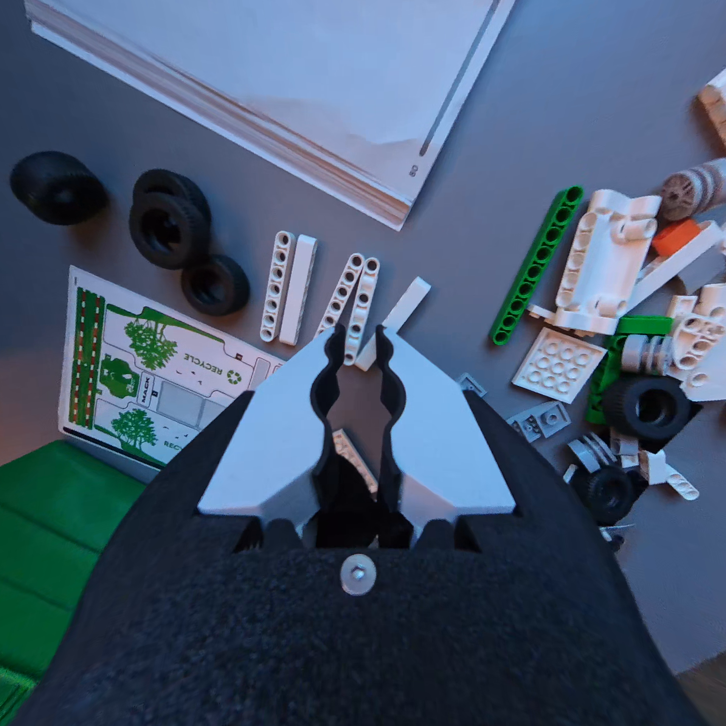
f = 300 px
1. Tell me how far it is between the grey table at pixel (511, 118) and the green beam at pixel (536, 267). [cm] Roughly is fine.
6
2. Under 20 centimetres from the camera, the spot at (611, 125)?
yes
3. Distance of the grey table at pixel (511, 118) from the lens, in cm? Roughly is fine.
12
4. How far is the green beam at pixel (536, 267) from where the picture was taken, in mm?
138
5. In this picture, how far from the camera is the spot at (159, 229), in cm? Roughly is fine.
14
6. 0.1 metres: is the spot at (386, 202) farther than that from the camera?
yes
